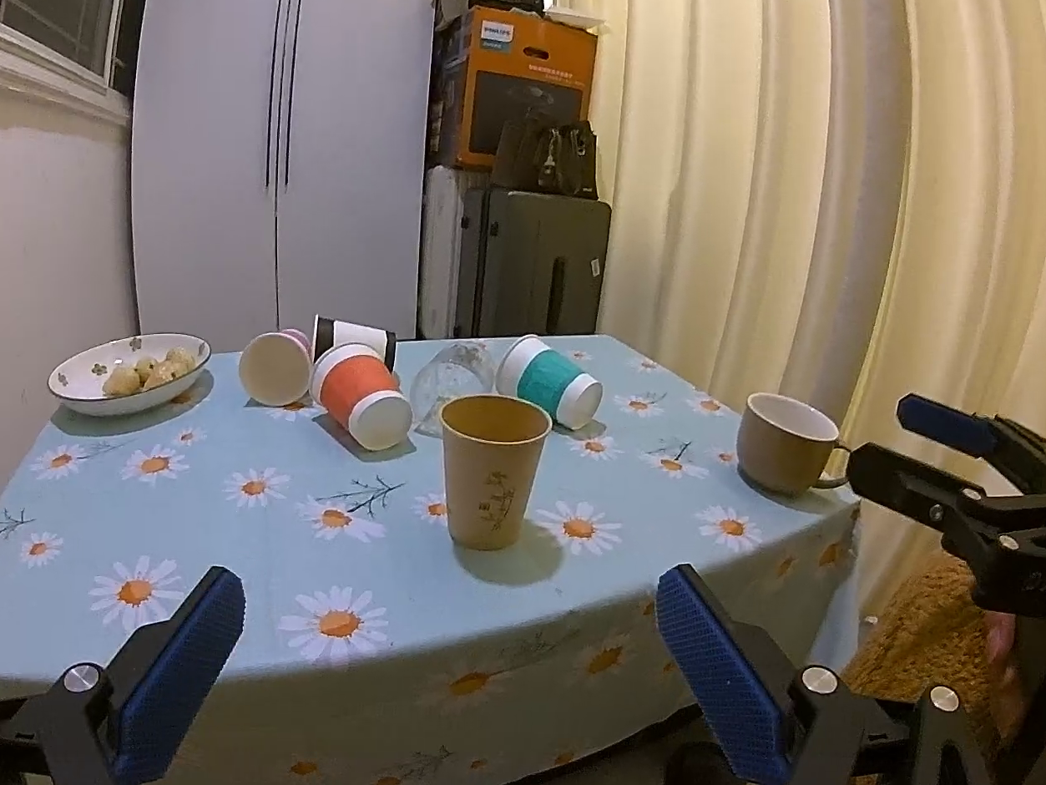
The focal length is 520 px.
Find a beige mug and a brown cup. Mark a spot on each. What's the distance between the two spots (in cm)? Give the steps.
Beige mug: at (786, 440), depth ~ 38.5 cm
Brown cup: at (490, 470), depth ~ 30.4 cm
Difference across the image ~ 27.0 cm
Depth difference = 38.5 - 30.4 = 8.1 cm
Straight-line distance = sqrt(difference across the image**2 + depth difference**2) = sqrt(27.0**2 + 8.1**2) = 28.2 cm
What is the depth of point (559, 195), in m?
1.30
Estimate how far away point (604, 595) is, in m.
0.30
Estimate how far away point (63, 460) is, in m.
0.38
